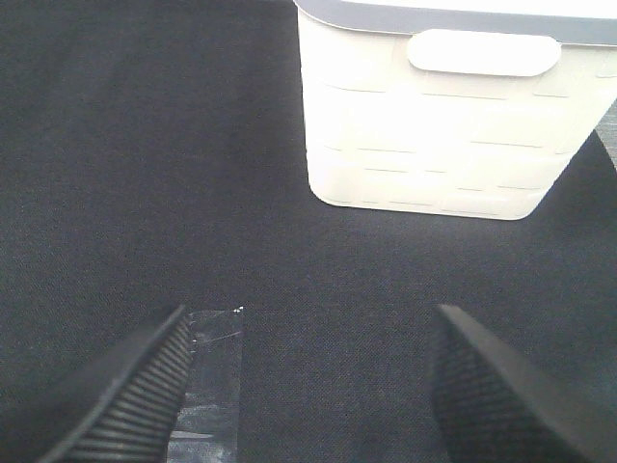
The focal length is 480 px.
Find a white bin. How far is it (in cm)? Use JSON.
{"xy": [434, 126], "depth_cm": 34.3}
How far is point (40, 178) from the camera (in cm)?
46.3
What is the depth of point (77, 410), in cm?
7.3
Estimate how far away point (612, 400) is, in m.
0.352
